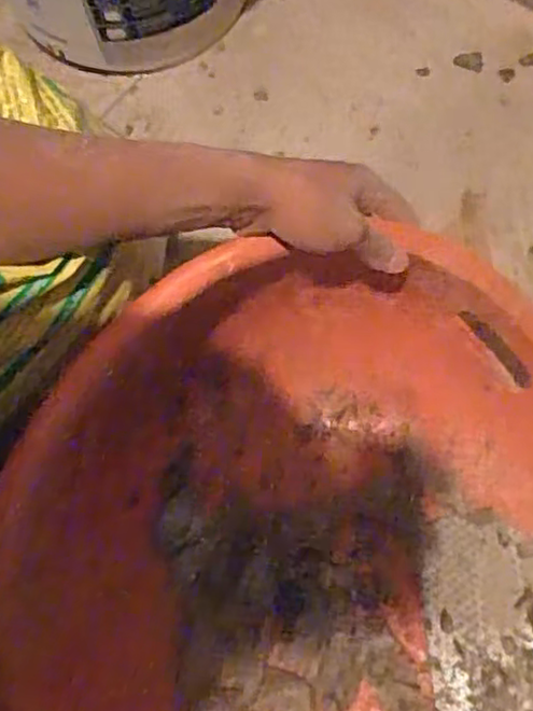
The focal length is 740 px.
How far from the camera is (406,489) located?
615mm

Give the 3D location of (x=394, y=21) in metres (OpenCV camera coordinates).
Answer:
(0.138, -0.356, 0.735)

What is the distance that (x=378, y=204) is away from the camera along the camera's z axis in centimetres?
49.1

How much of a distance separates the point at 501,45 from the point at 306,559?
1.777 ft

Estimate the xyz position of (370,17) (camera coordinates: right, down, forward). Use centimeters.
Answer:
(11.2, -35.9, 73.3)

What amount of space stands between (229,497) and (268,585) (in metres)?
0.070

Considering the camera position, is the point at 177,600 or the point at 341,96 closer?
the point at 177,600

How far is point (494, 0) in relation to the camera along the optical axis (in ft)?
2.465

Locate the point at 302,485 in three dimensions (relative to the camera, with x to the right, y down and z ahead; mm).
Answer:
(29, 99, 623)

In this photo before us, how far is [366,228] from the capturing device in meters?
0.471

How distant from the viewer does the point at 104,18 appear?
63.3cm

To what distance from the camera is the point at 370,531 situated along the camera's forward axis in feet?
2.009

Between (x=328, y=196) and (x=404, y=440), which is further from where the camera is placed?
(x=404, y=440)

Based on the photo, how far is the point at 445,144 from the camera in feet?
2.366

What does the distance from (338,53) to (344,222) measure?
36.7cm

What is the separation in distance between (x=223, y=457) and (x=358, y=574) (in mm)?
135

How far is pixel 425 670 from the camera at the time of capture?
579 mm

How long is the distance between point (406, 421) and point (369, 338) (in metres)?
0.075

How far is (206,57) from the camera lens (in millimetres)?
732

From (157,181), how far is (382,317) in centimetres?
24.3

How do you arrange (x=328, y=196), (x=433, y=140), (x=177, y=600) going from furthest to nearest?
(x=433, y=140), (x=177, y=600), (x=328, y=196)

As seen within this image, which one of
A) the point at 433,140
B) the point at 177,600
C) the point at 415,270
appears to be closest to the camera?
the point at 415,270

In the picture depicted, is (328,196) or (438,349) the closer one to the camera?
(328,196)
